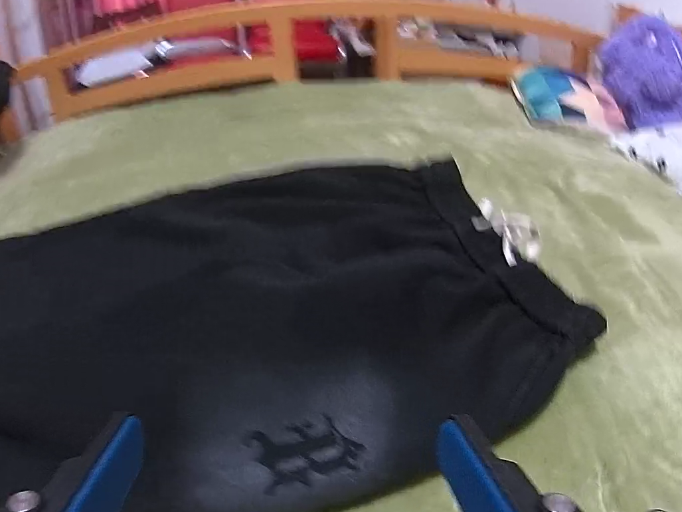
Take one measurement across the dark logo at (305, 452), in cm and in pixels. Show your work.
Actual size ~ 5.9 cm
Opposite edges: (261, 464), (354, 440)
Size in pixels = sqrt((354 - 261)**2 + (464 - 440)**2) = 96 px
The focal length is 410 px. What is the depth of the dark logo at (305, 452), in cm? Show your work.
Depth = focal length * actual size / size in pixels = 410 * 5.9 / 96 = 25.2 cm
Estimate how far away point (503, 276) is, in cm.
32.8
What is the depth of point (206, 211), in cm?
46.8
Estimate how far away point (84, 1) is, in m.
1.64
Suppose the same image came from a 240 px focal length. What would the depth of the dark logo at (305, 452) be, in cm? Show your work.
Depth = focal length * actual size / size in pixels = 240 * 5.9 / 96 = 14.8 cm
